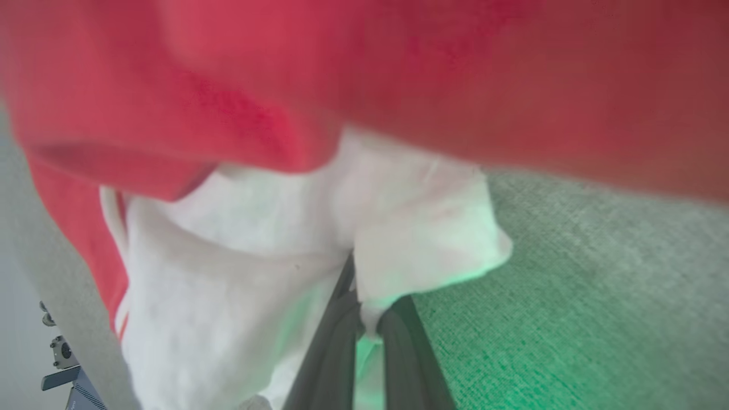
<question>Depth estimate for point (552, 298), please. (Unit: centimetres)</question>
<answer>8.6 centimetres</answer>
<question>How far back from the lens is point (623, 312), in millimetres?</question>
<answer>81 millimetres</answer>
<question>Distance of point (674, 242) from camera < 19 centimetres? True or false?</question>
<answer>true</answer>
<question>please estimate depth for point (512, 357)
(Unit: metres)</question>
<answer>0.088 metres</answer>
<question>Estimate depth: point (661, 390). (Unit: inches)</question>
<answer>3.0 inches</answer>
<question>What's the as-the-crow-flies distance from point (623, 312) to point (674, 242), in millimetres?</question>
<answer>25 millimetres</answer>
